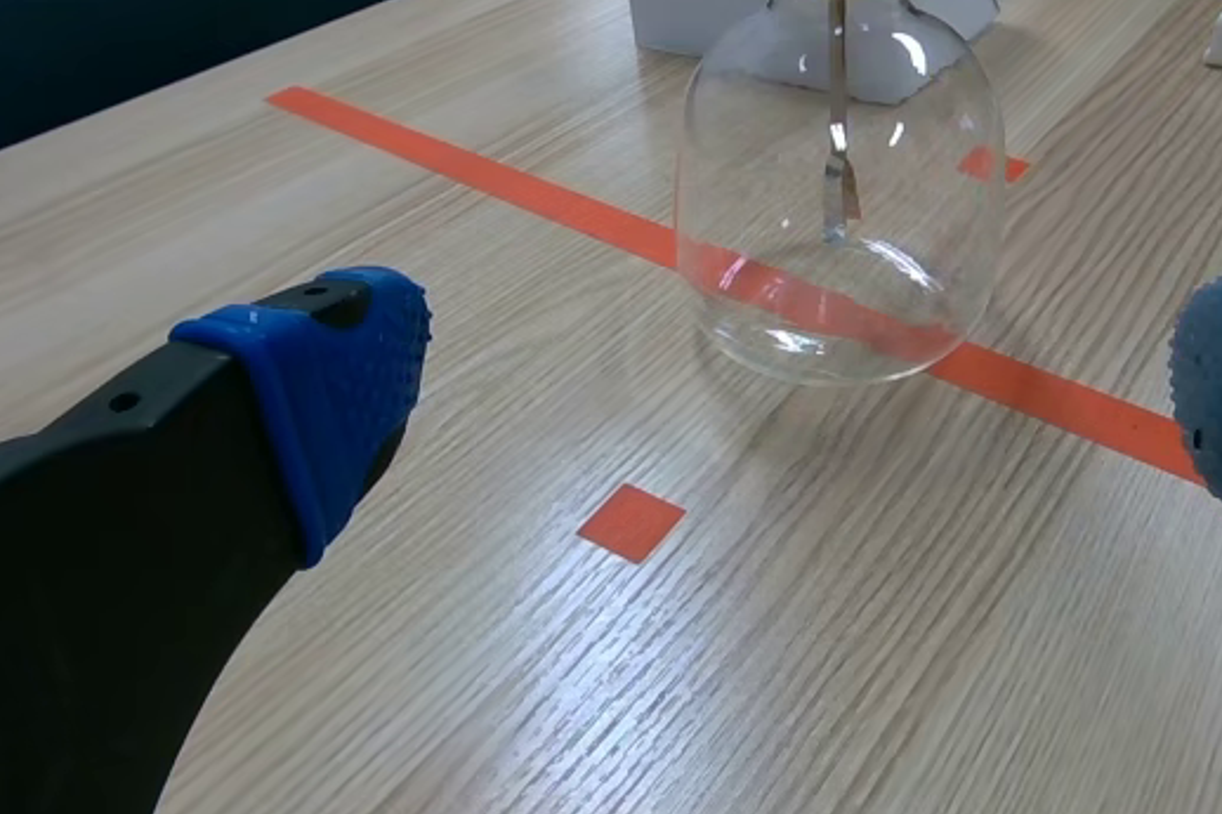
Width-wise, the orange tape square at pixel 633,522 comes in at eighteen millimetres.
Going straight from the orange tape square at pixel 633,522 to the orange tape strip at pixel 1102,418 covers one hundred thirty-one millimetres.
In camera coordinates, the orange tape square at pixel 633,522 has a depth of two hundred thirty-six millimetres.
